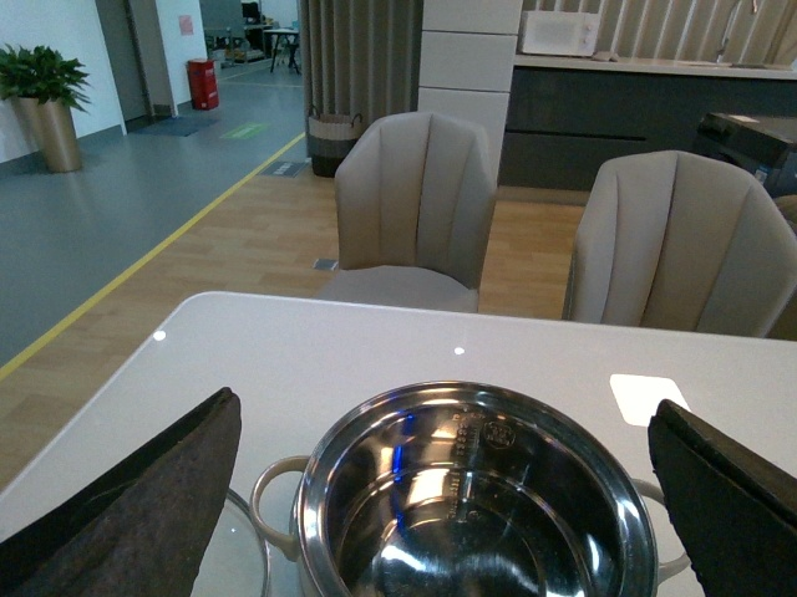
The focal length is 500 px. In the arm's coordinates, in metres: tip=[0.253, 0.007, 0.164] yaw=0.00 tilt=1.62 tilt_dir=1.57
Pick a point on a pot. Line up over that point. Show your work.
Pot: at (473, 498)
Spot straight below the gripper: below the picture
Error right in the picture: about 0.069 m
Error up in the picture: about 0.228 m
Picture right, in the arm's axes = (cos(yaw), sin(yaw)) = (cos(0.00), sin(0.00)) = (1.000, 0.000)
Picture up, in the arm's axes = (-sin(yaw), cos(yaw)) = (0.000, 1.000)
Move = error right * picture right + error up * picture up = 0.069 * (1.000, 0.000) + 0.228 * (0.000, 1.000) = (0.069, 0.228) m
Target = tip + move = (0.253, 0.007) + (0.069, 0.228) = (0.322, 0.235) m
Distance to move = sqrt(0.069^2 + 0.228^2) = 0.238 m
Lined up before moving (within 0.02 m)? 0.238 >= 0.02, so no
